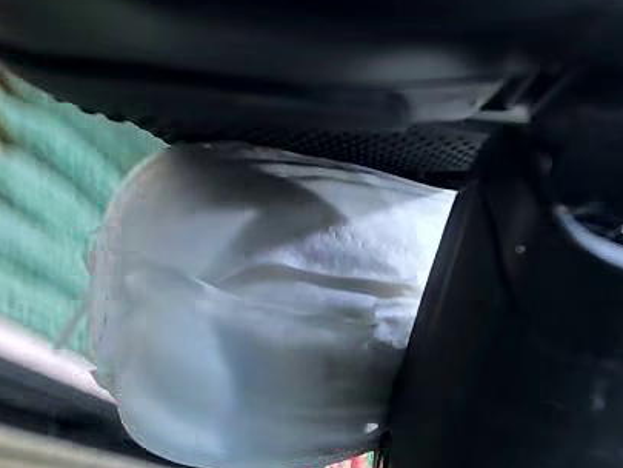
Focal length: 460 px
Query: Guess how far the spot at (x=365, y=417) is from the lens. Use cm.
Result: Close to 6.7 centimetres.
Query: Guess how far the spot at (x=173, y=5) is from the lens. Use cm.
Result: Close to 4.9 centimetres.
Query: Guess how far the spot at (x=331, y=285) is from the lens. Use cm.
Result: Close to 7.0 centimetres.
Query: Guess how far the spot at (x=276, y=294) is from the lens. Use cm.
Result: Close to 6.9 centimetres.
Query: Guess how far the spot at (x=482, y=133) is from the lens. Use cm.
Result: Close to 7.0 centimetres.
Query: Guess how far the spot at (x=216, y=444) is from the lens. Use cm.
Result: Close to 7.0 centimetres.
